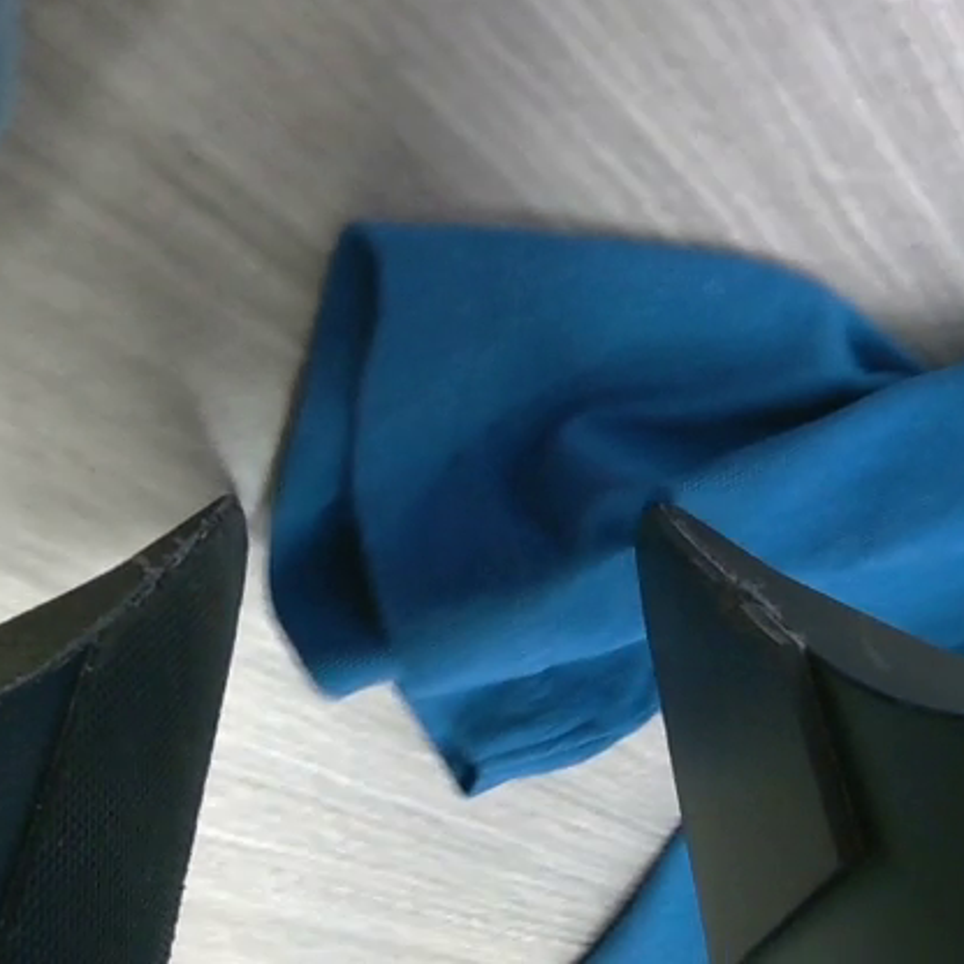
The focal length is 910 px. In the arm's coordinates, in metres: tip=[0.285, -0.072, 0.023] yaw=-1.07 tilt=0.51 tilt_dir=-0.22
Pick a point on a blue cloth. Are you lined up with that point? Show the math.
Blue cloth: pixel (508, 390)
Going straight down, the gripper lands at: (442, 516)
Error right in the picture ≈ 0.013 m
Error up in the picture ≈ 0.019 m
Picture right, in the arm's axes = (cos(yaw), sin(yaw)) = (cos(-1.07), sin(-1.07)) = (0.480, -0.877)
Picture up, in the arm's axes = (-sin(yaw), cos(yaw)) = (0.877, 0.480)
Move = error right · picture right + error up · picture up = 0.013 · (0.480, -0.877) + 0.019 · (0.877, 0.480) = (0.023, -0.002) m
Goal = tip + move = (0.285, -0.072) + (0.023, -0.002) = (0.308, -0.074) m
Length of the move = √(0.023² + (-0.002)²) = 0.023 m
Lined up (within 0.02 m)? 0.023 ≥ 0.02, so no
